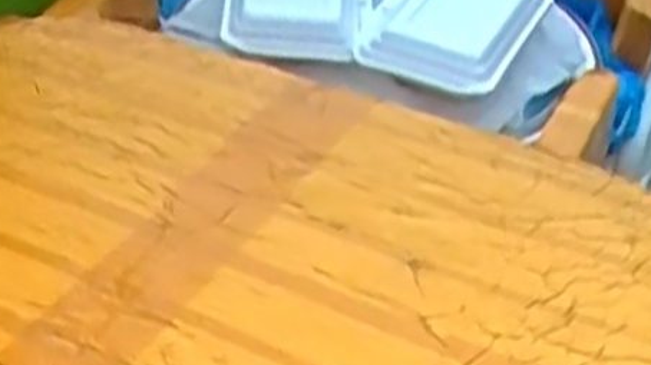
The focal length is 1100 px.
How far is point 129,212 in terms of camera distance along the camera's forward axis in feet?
1.902

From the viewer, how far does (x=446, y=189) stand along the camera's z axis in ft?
1.959

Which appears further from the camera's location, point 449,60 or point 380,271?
point 449,60

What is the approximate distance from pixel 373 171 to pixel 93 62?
19.5 centimetres

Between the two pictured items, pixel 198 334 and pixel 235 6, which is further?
pixel 235 6

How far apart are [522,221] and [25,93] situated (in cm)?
30.5

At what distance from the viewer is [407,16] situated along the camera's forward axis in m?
0.815

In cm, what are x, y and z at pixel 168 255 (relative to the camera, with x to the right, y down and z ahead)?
(-7.8, 3.6, 54.6)

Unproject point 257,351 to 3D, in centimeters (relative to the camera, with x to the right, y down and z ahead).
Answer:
(-3.1, 7.7, 50.4)

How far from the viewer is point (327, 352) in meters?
0.508

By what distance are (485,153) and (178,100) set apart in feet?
0.591

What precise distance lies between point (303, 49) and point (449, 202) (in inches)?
10.19

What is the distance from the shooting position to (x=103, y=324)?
509 mm

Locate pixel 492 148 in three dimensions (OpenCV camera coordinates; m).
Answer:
(0.094, -0.019, 0.629)

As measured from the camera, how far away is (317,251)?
0.559 meters

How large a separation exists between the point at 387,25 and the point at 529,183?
246 millimetres

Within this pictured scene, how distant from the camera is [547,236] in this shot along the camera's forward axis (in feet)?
1.870

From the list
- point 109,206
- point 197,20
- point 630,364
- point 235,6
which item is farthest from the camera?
point 197,20

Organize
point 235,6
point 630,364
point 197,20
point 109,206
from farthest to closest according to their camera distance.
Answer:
point 197,20
point 235,6
point 109,206
point 630,364

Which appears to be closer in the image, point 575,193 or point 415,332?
point 415,332

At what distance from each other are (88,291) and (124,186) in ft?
0.276

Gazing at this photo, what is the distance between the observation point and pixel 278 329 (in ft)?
1.689

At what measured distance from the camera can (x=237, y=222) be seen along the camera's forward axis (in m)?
0.576
